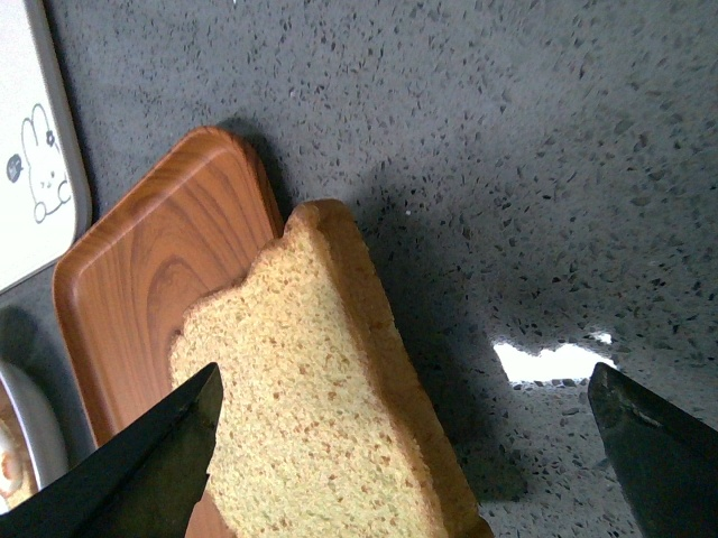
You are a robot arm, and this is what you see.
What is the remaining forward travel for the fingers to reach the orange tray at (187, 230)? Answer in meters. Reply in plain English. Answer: Depth-wise, along the approach, the orange tray at (187, 230) lies in front of the fingers by 0.126 meters.
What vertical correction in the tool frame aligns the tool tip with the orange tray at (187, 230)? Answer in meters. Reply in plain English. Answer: The up/down offset of the orange tray at (187, 230) from the tool axis, in the gripper frame, is 0.022 meters down.
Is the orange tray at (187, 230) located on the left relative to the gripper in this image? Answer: yep
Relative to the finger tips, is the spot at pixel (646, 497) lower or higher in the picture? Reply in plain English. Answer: The spot at pixel (646, 497) is lower in the picture.
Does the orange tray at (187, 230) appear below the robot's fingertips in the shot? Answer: Nope.
